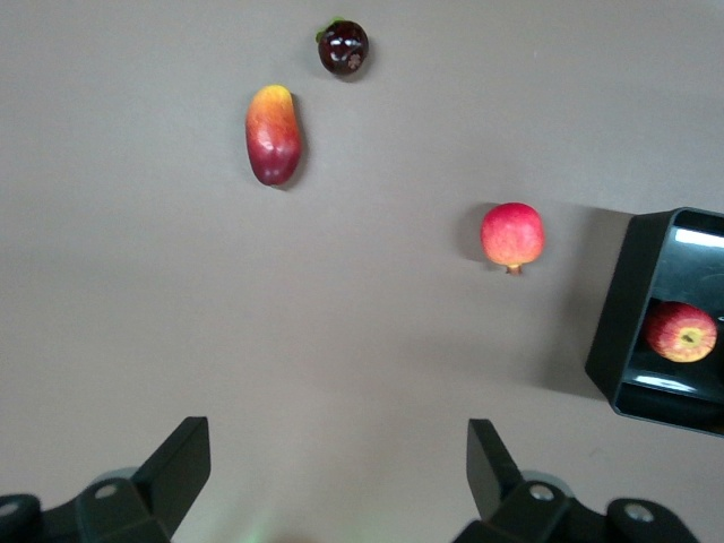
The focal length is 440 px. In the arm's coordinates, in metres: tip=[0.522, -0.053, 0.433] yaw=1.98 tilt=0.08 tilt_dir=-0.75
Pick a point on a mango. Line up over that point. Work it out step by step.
Mango: pixel (273, 129)
Spot straight below the gripper: (383, 282)
Offset right in the image ≈ -0.126 m
Offset up in the image ≈ 0.196 m
Image right, in the arm's axes = (cos(yaw), sin(yaw)) = (cos(1.98), sin(1.98)) = (-0.398, 0.917)
Image up, in the arm's axes = (-sin(yaw), cos(yaw)) = (-0.917, -0.398)
Move = offset right × image right + offset up × image up = -0.126 × (-0.398, 0.917) + 0.196 × (-0.917, -0.398) = (-0.130, -0.194) m
Target = tip + move = (0.522, -0.053) + (-0.130, -0.194) = (0.392, -0.247) m
Distance to move = √((-0.130)² + (-0.194)²) = 0.234 m
Lined up before moving (within 0.02 m)? 0.234 ≥ 0.02, so no
